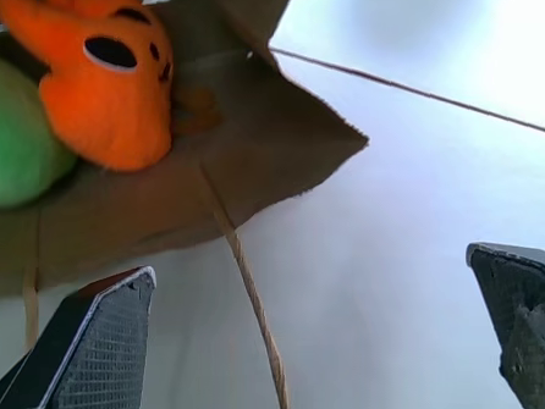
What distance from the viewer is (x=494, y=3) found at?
33.0cm

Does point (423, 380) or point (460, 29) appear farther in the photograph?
point (460, 29)

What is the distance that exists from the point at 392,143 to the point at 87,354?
21.4cm

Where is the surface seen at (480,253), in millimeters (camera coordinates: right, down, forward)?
(43, 10, 100)

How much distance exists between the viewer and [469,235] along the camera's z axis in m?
0.223

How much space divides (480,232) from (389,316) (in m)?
0.065

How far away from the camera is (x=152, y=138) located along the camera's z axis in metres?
0.209

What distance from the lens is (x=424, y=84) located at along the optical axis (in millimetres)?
282

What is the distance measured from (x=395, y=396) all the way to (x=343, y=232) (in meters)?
0.074

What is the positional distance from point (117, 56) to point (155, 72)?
0.018m

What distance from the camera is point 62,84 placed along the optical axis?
19.1cm

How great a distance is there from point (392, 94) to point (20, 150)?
0.637 feet

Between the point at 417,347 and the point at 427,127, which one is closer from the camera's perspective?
the point at 417,347

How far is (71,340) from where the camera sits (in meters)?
0.068

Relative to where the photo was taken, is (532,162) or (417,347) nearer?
(417,347)

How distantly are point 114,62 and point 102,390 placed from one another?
0.512 ft

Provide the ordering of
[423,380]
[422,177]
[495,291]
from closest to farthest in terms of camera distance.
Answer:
1. [495,291]
2. [423,380]
3. [422,177]

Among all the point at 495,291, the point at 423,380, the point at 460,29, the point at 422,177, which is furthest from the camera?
the point at 460,29

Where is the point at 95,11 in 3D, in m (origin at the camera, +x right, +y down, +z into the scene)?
(-0.075, -0.082, 0.208)

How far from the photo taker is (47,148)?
18.7 centimetres

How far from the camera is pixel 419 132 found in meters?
0.261

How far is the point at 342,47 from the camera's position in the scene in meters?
0.302

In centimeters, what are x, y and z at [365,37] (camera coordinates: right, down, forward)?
(5.8, -10.4, 30.8)
